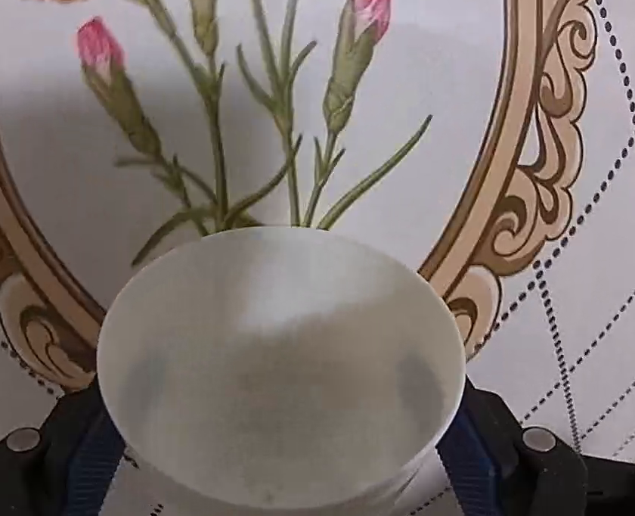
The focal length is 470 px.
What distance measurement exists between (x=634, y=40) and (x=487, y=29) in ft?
0.196

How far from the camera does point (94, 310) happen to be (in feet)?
0.428

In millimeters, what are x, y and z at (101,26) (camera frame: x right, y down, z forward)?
(-52, -56, 94)

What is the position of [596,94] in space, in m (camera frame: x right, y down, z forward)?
(0.089, -0.049, 0.120)

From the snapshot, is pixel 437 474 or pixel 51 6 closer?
pixel 51 6

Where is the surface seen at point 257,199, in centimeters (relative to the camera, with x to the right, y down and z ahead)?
(-1.6, -1.5, 12.1)

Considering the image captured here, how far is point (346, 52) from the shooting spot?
106 mm

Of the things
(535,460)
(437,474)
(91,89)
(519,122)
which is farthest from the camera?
(437,474)

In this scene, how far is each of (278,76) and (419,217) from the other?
0.056 metres

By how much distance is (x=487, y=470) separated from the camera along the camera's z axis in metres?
0.074

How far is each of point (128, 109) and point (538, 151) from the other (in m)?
0.117

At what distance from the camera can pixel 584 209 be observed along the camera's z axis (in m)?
0.139

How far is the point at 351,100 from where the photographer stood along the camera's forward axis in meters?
0.112

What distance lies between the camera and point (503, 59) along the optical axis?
11.2 cm

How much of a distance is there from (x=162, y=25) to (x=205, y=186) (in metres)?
0.043

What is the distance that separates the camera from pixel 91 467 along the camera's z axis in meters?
0.075

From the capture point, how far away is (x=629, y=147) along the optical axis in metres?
0.130

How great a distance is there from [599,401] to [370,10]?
0.672 feet

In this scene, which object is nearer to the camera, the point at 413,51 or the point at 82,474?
the point at 82,474

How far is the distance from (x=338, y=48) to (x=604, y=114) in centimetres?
9.0

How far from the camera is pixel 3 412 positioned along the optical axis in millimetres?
147

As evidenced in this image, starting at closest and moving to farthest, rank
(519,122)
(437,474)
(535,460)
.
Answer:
(535,460) → (519,122) → (437,474)

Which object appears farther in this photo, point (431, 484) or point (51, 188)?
point (431, 484)
